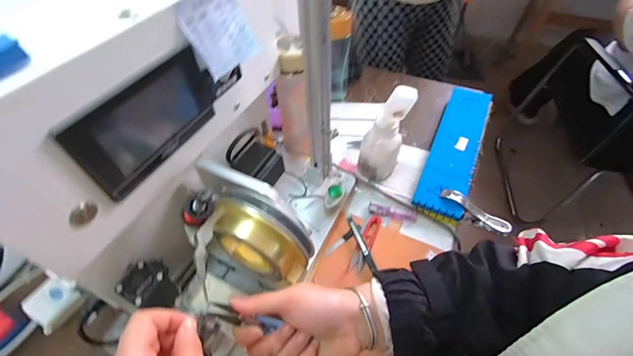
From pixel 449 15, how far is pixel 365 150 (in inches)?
24.25

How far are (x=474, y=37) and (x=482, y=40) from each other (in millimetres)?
55

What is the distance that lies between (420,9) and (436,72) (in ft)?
0.945

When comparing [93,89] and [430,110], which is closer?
[93,89]

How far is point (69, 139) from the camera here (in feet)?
0.720

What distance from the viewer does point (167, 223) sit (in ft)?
1.302

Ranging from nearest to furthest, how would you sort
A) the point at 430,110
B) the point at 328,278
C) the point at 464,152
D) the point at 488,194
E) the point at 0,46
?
the point at 0,46
the point at 328,278
the point at 464,152
the point at 430,110
the point at 488,194

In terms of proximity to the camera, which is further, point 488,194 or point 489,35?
point 489,35

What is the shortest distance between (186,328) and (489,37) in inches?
85.52

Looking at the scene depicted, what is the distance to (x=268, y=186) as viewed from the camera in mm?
299

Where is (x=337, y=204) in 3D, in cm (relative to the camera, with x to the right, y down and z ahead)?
(3.4, 4.3, 48.7)

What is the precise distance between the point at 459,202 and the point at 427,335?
274mm

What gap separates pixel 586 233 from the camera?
122.9cm

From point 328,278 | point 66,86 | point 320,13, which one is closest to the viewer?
point 66,86

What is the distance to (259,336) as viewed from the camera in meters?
0.268

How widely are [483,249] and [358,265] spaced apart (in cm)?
17.7

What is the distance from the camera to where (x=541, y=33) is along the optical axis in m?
1.614

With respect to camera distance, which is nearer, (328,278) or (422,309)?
(422,309)

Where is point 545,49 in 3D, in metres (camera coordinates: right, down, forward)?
(1.276, -0.714, 1.675)

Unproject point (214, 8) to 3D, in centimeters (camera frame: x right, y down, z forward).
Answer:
(-10.0, -16.5, 29.3)

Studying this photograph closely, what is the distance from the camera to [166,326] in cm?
24.1

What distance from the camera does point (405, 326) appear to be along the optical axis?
28.3 centimetres

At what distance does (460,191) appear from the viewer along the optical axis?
51.0 centimetres
